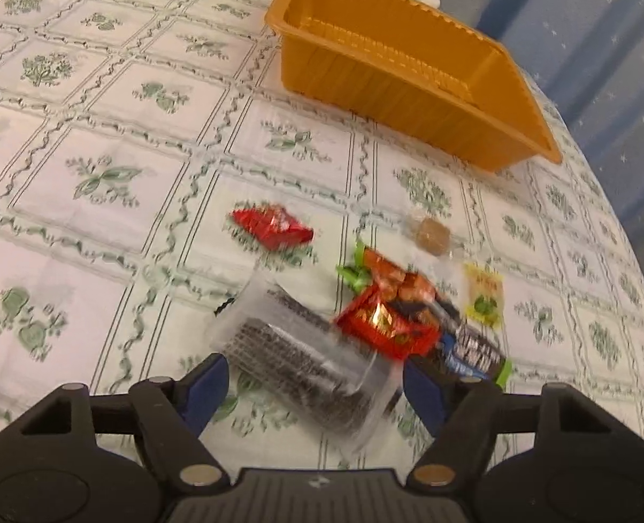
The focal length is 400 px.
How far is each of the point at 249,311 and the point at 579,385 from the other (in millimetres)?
247

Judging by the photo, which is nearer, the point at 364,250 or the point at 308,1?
the point at 364,250

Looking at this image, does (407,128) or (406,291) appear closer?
(406,291)

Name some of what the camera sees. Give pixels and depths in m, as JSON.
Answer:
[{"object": "yellow packet", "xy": [484, 295], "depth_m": 0.239}, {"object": "dark green-edged packet", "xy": [474, 348], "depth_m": 0.203}, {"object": "orange tray", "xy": [415, 81], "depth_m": 0.254}, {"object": "brown wrapped cube", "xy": [431, 235], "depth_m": 0.251}, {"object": "small red packet", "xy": [270, 228], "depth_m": 0.197}, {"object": "red-orange packet", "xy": [383, 324], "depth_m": 0.186}]

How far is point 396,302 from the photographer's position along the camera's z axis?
0.194 m

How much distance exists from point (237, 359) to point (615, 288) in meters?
0.399

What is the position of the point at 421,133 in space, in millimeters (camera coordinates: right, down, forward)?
(84, -107, 316)

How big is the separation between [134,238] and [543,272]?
301 millimetres

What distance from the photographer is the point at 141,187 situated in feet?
0.652

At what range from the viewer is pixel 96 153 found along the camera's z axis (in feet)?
0.650

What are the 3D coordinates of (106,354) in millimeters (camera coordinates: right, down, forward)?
(-91, 39, 148)

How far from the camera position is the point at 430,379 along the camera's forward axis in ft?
0.370

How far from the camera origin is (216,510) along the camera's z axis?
0.051 m

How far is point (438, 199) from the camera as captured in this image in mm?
292

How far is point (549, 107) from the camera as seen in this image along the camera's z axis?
1.894ft

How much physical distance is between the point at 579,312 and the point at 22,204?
0.407m

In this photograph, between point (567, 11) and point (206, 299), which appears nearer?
point (206, 299)

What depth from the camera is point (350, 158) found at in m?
0.277
